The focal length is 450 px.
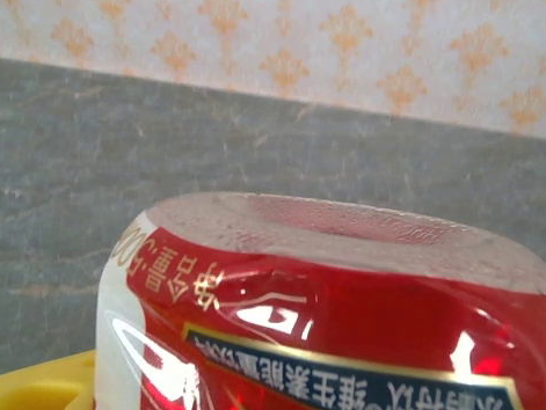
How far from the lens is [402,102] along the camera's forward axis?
1.732 ft

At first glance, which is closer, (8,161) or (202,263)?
(202,263)

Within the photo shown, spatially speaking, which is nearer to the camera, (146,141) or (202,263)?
(202,263)

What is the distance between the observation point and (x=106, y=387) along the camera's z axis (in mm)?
64

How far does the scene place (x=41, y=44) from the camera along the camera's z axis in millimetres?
619

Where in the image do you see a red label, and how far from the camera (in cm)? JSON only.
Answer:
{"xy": [336, 338], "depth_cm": 5.5}

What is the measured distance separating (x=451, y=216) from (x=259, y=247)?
1.338 feet

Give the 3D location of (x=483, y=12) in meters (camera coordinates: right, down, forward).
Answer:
(0.211, -0.193, 0.429)

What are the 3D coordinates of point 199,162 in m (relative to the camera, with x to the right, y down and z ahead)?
(-0.077, -0.046, 0.489)

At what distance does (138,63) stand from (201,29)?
111 millimetres

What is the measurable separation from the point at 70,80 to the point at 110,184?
0.211 meters

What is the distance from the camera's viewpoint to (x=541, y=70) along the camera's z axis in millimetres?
453

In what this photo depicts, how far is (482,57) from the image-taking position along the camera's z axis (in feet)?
1.516

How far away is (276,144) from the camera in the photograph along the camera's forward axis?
1.664 ft

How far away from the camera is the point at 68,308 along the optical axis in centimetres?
38.0

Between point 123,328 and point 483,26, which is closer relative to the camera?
point 123,328

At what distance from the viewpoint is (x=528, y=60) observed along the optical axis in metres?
0.450

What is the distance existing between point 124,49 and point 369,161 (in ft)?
1.138
